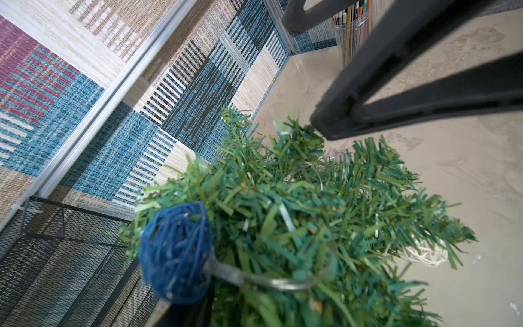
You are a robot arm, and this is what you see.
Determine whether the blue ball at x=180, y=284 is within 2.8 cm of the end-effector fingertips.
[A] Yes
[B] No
B
